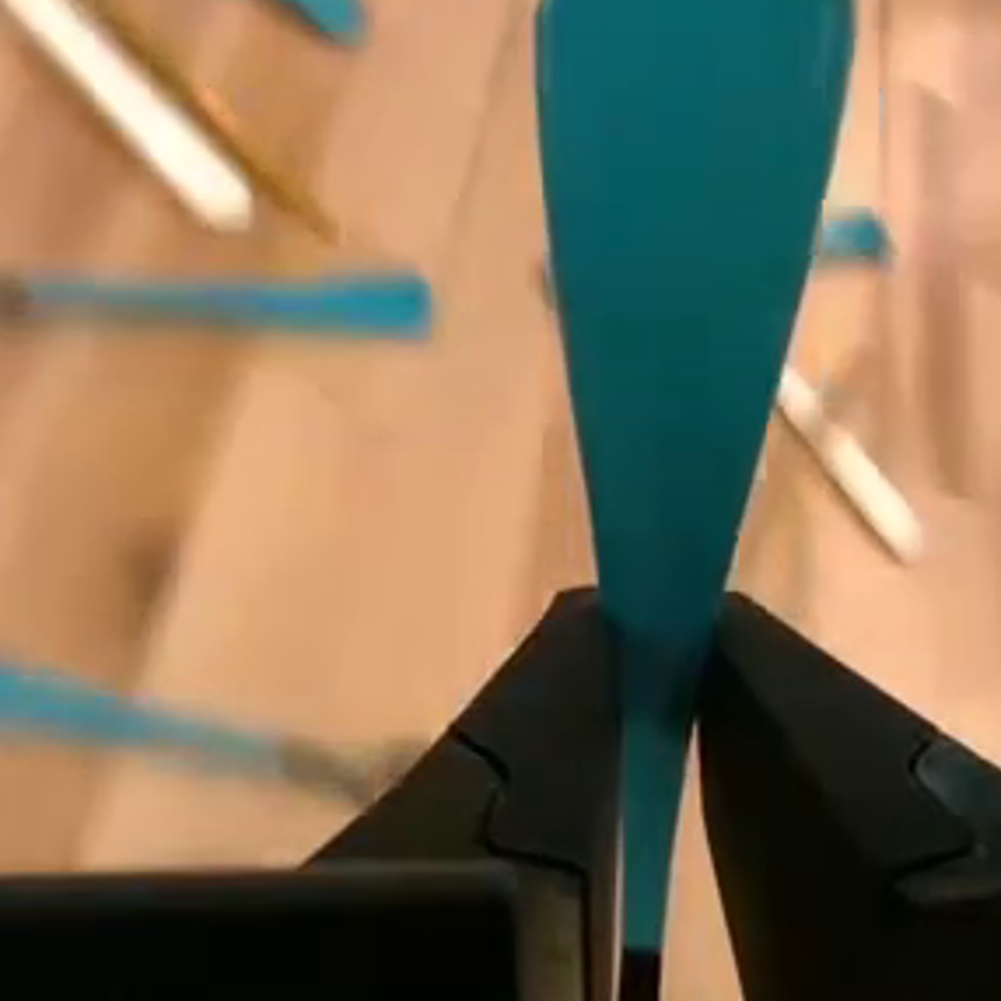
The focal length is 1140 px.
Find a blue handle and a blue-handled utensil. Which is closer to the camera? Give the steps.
Blue handle: pixel (344, 302), depth ≈ 32.0 cm
Blue-handled utensil: pixel (694, 22), depth ≈ 7.0 cm
Compare the depths: 7.0 < 32.0
Answer: blue-handled utensil
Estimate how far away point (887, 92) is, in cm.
50.1
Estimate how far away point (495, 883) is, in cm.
3.6
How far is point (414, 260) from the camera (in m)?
0.337
